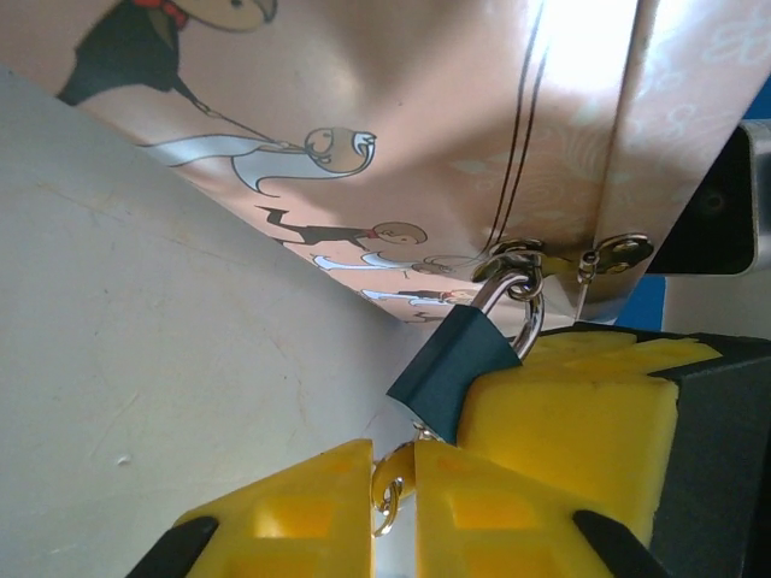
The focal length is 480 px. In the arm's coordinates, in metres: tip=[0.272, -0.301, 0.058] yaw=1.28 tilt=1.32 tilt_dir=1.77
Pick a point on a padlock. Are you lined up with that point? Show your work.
Padlock: at (455, 361)
Spot straight below the gripper: (394, 464)
Error right in the picture ≈ 0.004 m
Error up in the picture ≈ 0.020 m
Picture right, in the arm's axes = (cos(yaw), sin(yaw)) = (cos(1.28), sin(1.28)) = (0.287, 0.958)
Picture up, in the arm's axes = (-sin(yaw), cos(yaw)) = (-0.958, 0.287)
Move = error right * picture right + error up * picture up = 0.004 * (0.287, 0.958) + 0.020 * (-0.958, 0.287) = (-0.018, 0.010) m
Target = tip + move = (0.272, -0.301) + (-0.018, 0.010) = (0.254, -0.291) m
Distance to move = sqrt((-0.018)^2 + 0.010^2) = 0.021 m
Lined up (within 0.02 m)? 0.021 >= 0.02, so no
